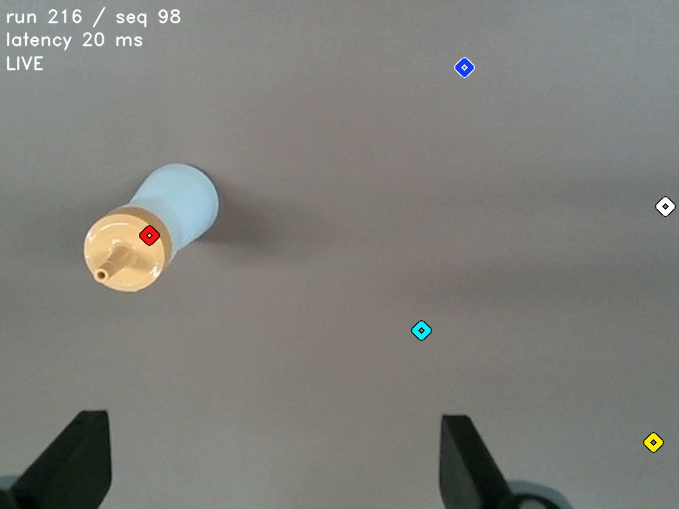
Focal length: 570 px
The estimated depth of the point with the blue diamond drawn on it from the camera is 18.8 in.
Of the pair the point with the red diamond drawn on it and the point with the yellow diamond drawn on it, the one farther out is the point with the yellow diamond drawn on it.
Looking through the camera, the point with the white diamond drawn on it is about 20.4 in away.
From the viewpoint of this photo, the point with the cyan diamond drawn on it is 21.8 in away.
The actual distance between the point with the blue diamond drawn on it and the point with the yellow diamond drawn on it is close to 16.8 in.
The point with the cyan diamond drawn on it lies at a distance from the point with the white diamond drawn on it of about 9.8 in.
